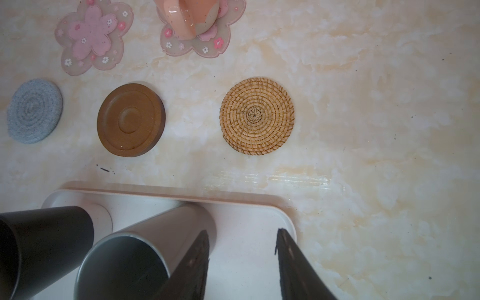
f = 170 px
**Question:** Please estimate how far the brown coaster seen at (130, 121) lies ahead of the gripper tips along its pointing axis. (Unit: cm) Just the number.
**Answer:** 19.2

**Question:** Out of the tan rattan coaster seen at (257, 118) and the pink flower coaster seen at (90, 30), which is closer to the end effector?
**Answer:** tan rattan coaster

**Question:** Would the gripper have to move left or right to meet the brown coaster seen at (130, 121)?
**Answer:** left

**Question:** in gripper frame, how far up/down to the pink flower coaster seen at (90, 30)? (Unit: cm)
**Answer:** up 12.2

